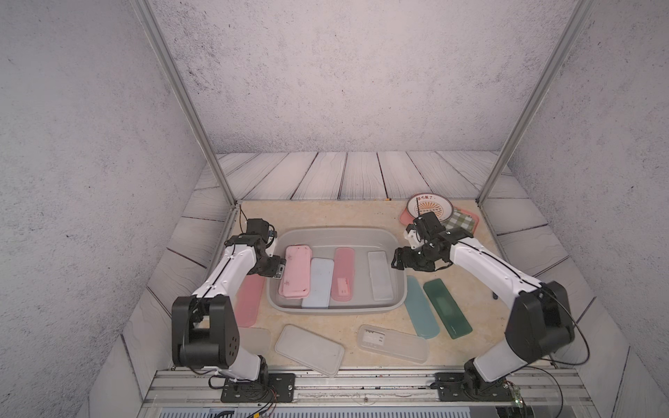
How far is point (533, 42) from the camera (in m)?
0.790
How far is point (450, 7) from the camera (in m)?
0.726
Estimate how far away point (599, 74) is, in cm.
68.8
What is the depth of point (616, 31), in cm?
64.6
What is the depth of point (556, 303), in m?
0.449
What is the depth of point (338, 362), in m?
0.766
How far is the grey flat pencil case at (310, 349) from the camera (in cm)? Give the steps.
Edge pixels: (278, 336), (341, 362)
Physical span ≈ 20.9 cm
Apparent span = √((341 − 278)² + (362 − 336)²) = 68 px
Focal length ≈ 260 px
Distance from the camera = focal length × physical span ÷ apparent span = 260 × 20.9 ÷ 68 = 79.9 cm
